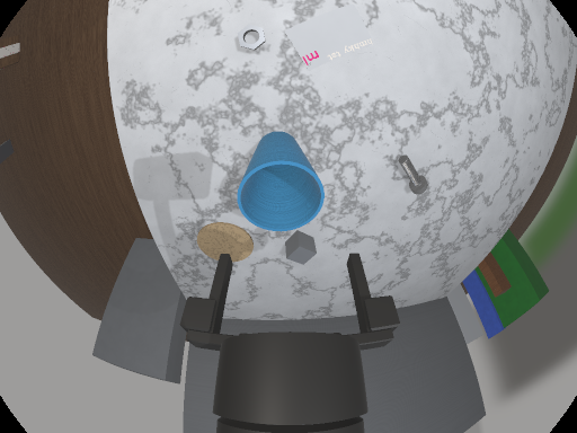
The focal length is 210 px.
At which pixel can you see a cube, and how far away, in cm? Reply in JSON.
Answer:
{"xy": [300, 247], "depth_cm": 32.9}

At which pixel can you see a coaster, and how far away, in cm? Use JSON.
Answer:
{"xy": [224, 241], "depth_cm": 35.7}

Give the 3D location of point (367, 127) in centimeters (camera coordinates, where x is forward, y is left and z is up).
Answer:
(24.2, -10.2, 11.4)

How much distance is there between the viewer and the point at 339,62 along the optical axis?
0.187 m

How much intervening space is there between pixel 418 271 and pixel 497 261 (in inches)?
58.00

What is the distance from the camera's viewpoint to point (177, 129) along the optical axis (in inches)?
8.81

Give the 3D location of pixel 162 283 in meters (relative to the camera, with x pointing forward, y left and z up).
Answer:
(1.232, 0.869, -0.464)

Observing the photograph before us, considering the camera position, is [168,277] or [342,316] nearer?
[342,316]

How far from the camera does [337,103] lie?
22.0cm

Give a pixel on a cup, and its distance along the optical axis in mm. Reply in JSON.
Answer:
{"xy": [280, 185], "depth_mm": 246}

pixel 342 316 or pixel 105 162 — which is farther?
pixel 105 162

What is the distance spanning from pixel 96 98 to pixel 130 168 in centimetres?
118.8

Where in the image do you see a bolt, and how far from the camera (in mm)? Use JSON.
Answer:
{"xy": [417, 182], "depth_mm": 275}

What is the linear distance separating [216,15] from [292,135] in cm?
17.4

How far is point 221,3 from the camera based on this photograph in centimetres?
13.1

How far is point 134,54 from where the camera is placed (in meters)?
0.148

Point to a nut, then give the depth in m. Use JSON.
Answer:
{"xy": [251, 28], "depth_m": 0.148}

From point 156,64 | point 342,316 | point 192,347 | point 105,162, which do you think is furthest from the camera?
point 105,162

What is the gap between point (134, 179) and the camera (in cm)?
26.2

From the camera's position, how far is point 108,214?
1.297 meters

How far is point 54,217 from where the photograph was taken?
1.228 metres

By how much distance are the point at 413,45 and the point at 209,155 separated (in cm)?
29.7
